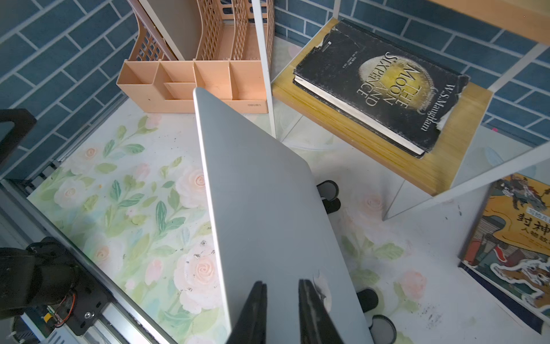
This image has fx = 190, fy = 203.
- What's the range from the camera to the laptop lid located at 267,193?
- 5.9 inches from the camera.
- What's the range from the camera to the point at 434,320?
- 13.5 inches from the camera.
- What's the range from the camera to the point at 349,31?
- 12.8 inches from the camera.
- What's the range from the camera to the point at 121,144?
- 19.2 inches from the camera.
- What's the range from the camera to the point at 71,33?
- 17.5 inches from the camera.
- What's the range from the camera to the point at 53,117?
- 18.9 inches from the camera.
